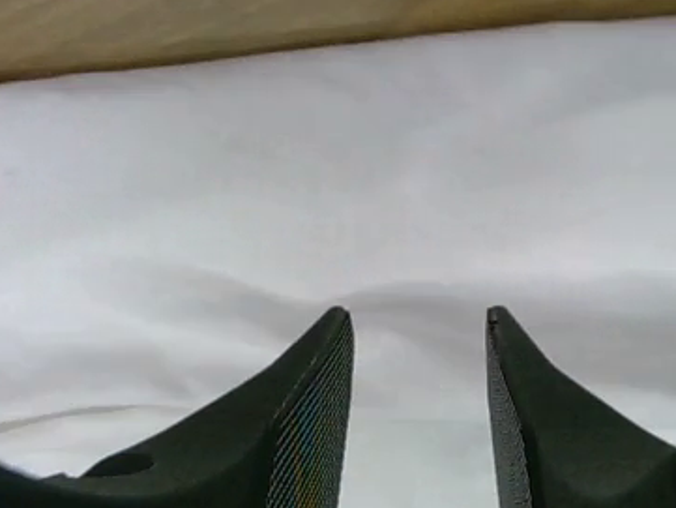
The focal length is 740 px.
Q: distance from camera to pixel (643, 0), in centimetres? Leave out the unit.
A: 16.0
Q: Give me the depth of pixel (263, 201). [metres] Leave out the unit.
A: 0.215
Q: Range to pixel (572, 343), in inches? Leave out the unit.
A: 8.8
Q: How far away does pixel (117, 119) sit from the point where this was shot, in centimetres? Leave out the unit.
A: 20.7
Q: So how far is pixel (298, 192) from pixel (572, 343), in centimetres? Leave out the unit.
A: 9.7
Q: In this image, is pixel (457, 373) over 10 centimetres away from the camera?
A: Yep
